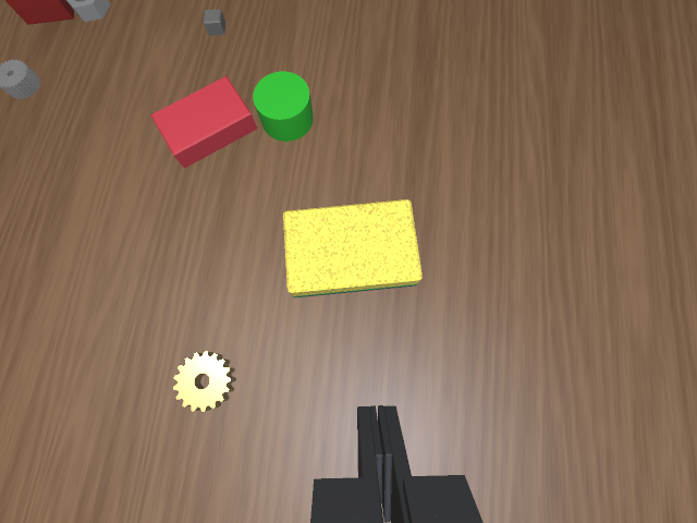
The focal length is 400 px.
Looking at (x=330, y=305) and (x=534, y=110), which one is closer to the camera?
(x=330, y=305)

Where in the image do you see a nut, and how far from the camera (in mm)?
[89, 9], 398 mm

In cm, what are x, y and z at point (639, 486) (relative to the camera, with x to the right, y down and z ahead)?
(21.0, 16.2, 28.9)

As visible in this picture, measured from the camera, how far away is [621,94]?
0.38 metres

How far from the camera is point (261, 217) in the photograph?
13.75 inches

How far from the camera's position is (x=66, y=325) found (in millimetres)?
327

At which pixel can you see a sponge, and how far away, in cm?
(351, 248), 31.5 cm

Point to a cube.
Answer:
(215, 22)

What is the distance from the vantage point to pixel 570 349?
1.035ft

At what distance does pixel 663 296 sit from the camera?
1.068 feet

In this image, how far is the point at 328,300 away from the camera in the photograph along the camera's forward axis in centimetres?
32.9

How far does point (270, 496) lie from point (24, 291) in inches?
10.34

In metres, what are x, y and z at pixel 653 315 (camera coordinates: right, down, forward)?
(0.245, 0.043, 0.322)

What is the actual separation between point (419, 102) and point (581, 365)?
265mm

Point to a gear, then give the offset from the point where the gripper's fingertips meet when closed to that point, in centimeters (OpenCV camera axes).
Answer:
(194, 386), offset (-12.4, 4.0, 17.6)

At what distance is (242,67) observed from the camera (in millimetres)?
392

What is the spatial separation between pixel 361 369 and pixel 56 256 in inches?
10.87

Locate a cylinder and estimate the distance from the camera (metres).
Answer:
(283,106), 0.340 metres

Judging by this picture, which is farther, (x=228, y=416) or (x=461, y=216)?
(x=461, y=216)

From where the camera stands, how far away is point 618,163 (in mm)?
358

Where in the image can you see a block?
(204, 122)

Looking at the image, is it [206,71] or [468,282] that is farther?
[206,71]

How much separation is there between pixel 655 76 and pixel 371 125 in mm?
275
